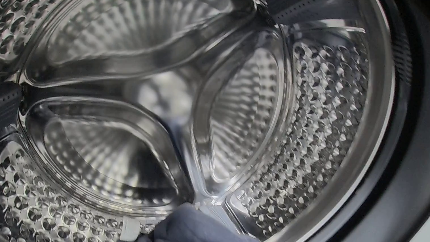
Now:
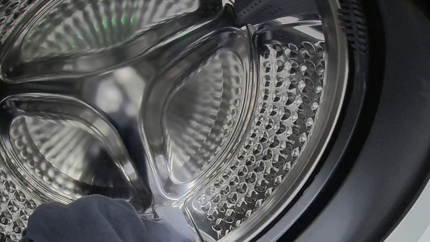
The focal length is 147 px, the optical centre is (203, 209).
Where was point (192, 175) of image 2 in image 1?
[230, 173]
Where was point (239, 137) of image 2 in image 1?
[276, 134]
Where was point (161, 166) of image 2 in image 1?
[203, 165]
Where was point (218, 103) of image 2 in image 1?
[254, 101]
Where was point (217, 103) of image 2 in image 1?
[253, 101]
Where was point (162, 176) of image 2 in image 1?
[204, 175]
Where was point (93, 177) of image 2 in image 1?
[136, 178]
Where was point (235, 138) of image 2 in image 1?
[272, 136]
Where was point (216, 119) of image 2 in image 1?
[254, 118]
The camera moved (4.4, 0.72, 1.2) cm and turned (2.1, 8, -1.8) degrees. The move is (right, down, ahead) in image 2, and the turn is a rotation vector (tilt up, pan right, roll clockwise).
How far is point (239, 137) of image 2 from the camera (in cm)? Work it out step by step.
Same point in image 1: (276, 134)
Lens distortion: too large to triangulate
Depth ≈ 26.2 cm
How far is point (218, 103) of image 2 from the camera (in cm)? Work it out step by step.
Same point in image 1: (254, 101)
Lens distortion: too large to triangulate
Depth ≈ 24.5 cm
